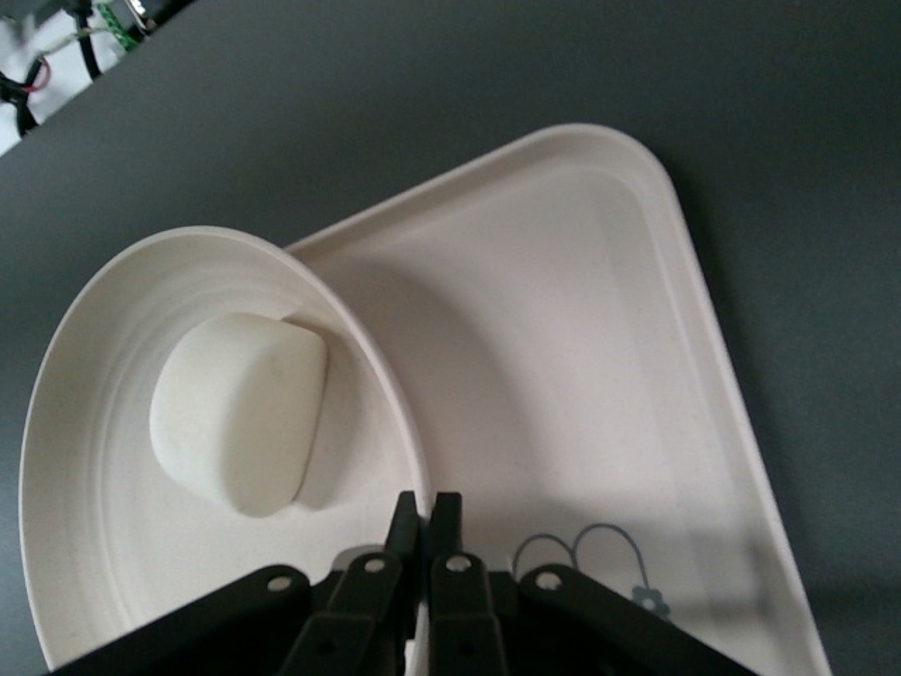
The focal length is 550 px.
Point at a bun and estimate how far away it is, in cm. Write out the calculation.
Position in the image: (238, 410)
Endpoints: (212, 501), (259, 315)
Size in pixels = sqrt((259 - 212)**2 + (501 - 315)**2) = 192 px
Actual size ~ 6.2 cm
Depth = focal length * actual size / size in pixels = 550 * 6.2 / 192 = 17.8 cm
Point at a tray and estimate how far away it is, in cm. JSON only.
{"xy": [620, 354], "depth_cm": 16.2}
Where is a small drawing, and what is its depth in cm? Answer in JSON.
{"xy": [600, 556], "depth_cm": 16.0}
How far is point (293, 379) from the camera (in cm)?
18.5
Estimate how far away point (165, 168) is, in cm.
26.4
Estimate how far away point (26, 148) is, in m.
0.32
